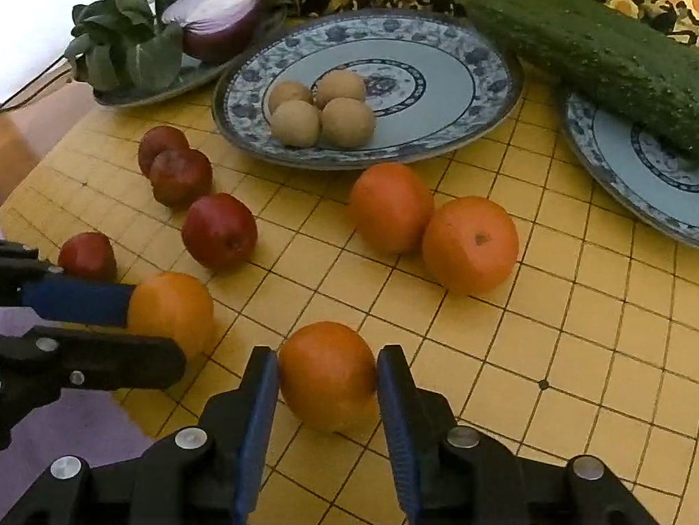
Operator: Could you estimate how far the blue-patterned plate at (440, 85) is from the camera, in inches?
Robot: Roughly 8.7 inches from the viewpoint.
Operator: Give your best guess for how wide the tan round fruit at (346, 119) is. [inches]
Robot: It measures about 1.0 inches.
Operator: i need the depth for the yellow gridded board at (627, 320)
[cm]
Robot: Its depth is about 13.1 centimeters.
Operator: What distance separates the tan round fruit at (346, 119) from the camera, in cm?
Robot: 18.2 centimeters from the camera.
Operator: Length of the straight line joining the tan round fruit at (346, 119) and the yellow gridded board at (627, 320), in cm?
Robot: approx 14.5 centimeters
